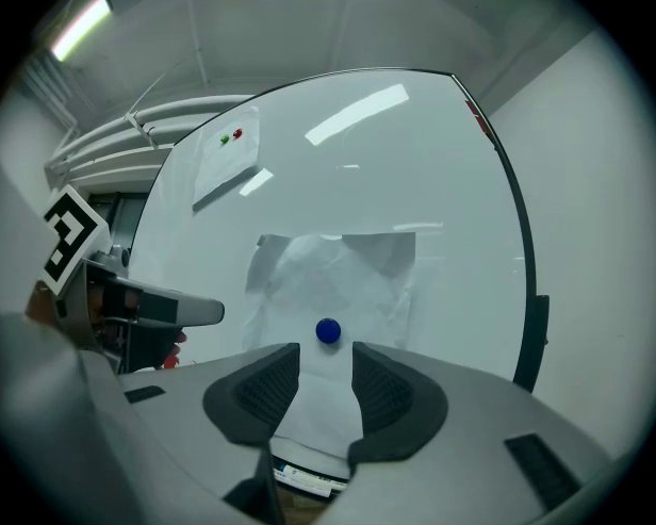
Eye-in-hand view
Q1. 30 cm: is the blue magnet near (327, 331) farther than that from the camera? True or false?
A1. False.

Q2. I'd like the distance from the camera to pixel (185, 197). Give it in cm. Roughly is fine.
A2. Approx. 33 cm.

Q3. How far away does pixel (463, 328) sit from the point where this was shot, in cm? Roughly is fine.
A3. Approx. 14 cm.

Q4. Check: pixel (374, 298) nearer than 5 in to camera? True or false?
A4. False.

